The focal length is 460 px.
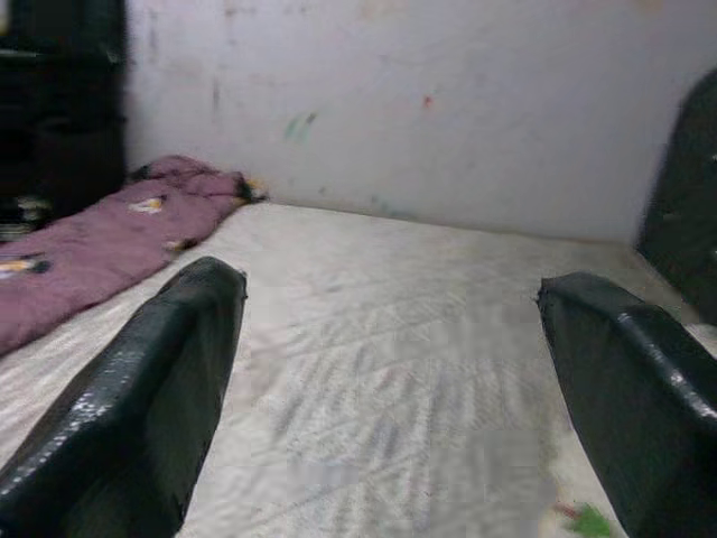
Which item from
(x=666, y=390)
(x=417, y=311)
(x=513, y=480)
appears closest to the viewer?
(x=666, y=390)

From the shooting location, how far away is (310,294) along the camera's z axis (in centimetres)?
104.2

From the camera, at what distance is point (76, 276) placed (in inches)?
40.26

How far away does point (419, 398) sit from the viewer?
747 mm

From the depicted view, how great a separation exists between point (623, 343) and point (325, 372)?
749 mm

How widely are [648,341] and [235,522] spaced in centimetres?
58.1

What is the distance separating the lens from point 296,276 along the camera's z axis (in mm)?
1122

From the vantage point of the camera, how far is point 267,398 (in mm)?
727

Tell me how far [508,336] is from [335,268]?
0.459 m

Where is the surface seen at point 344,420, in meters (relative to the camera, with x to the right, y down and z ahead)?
(-0.019, 0.238, 0.693)

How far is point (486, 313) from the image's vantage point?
100.4cm

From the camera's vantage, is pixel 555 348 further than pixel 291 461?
No

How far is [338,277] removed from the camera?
112.6cm

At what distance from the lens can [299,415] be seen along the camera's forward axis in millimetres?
697

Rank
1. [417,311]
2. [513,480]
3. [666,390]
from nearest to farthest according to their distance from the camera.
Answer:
[666,390], [513,480], [417,311]

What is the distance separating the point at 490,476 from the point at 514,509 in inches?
2.00

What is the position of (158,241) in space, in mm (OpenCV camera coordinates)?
(-528, -59, 1213)

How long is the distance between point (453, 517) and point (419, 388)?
23.5 cm

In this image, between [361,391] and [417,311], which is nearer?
[361,391]

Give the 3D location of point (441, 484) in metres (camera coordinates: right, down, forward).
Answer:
(0.111, 0.290, 0.599)

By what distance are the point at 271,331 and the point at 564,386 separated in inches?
33.14

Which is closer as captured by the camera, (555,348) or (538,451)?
(555,348)

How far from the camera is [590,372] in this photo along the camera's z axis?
0.269 feet
